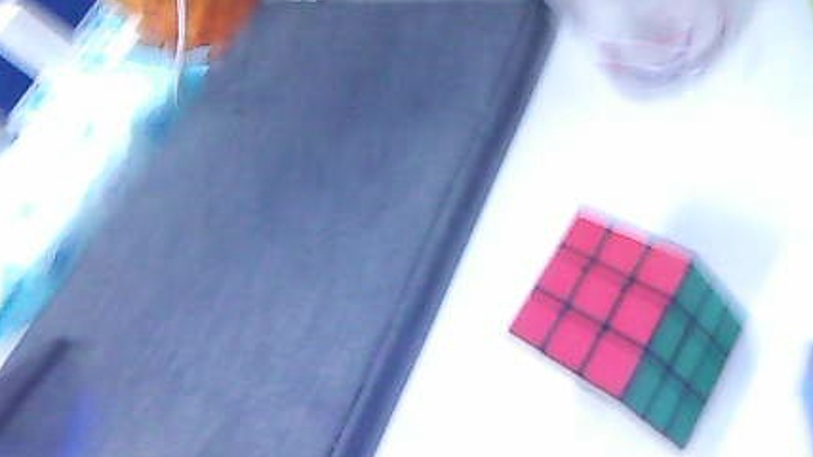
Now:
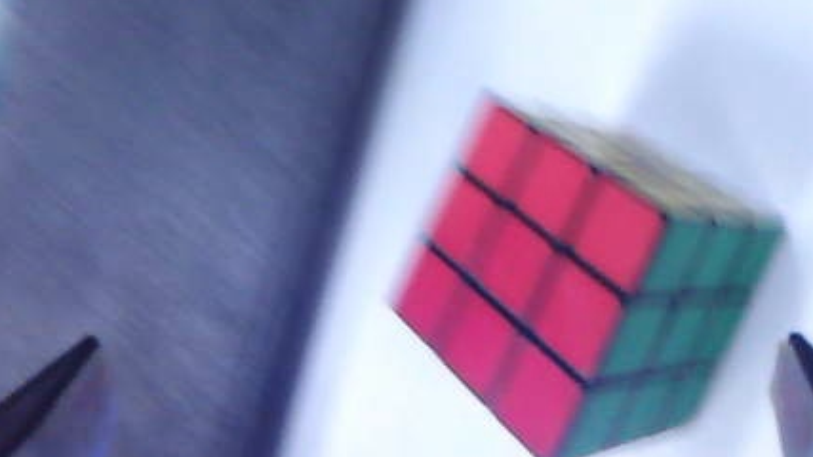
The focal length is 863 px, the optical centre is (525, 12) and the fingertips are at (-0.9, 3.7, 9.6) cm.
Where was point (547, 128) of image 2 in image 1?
[617, 228]
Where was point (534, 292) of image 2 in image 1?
[612, 306]
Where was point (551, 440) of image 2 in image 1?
[622, 385]
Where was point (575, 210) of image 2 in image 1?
[636, 264]
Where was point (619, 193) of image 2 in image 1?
[662, 255]
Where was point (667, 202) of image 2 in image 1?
[689, 264]
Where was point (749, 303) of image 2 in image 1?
[723, 368]
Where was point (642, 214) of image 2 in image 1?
[676, 263]
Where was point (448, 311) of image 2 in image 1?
[551, 325]
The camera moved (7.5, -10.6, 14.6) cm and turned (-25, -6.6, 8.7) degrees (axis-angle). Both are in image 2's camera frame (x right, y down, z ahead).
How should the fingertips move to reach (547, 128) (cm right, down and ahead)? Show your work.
Match in image 1: (617, 228)
Lens distortion: small
Corrected for the turn = (617, 228) rotated by (25, 6.6, -8.7) degrees = (722, -178)
Disparity in y = -178 − 128 = -306 px
Pixels from centre = -178 − 12 = -190 px
Depth = (focal length × move down − pixels from centre × move ahead) ÷ disparity = (863 × (-10.6) − (-190) × 14.6) ÷ (-306) = (-9147.8 − (-2774)) ÷ (-306) = -6373.8 ÷ (-306) = 20.8 cm
Right of the camera = (x − centre x) × depth ÷ focal length = (547 − 525) × 20.8 ÷ 863 = 0.5 cm
Down from the camera = (y − centre y) × depth ÷ focal length = (128 − 12) × 20.8 ÷ 863 = 2.8 cm
From the fingertips = (right, down, depth) − fingertips = (0.5, 2.8, 20.8) − (-0.9, 3.7, 9.6) = (1.4, -0.9, 11.2) cm
Between the fingers? no
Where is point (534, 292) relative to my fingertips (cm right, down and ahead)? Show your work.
Match in image 1: (612, 306)
Lens distortion: small
Corrected for the turn = (612, 306) rotated by (25, 6.6, -8.7) degrees = (723, -102)
Disparity in y = -102 − 292 = -394 px
Pixels from centre = -102 − 12 = -114 px
Depth = (focal length × move down − pixels from centre × move ahead) ÷ disparity = (863 × (-10.6) − (-114) × 14.6) ÷ (-394) = (-9147.8 − (-1664.4)) ÷ (-394) = -7483.4 ÷ (-394) = 19.0 cm
Right of the camera = (x − centre x) × depth ÷ focal length = (534 − 525) × 19.0 ÷ 863 = 0.2 cm
Down from the camera = (y − centre y) × depth ÷ focal length = (292 − 12) × 19.0 ÷ 863 = 6.2 cm
From the fingertips = (right, down, depth) − fingertips = (0.2, 6.2, 19.0) − (-0.9, 3.7, 9.6) = (1.1, 2.5, 9.4) cm
Between the fingers? no
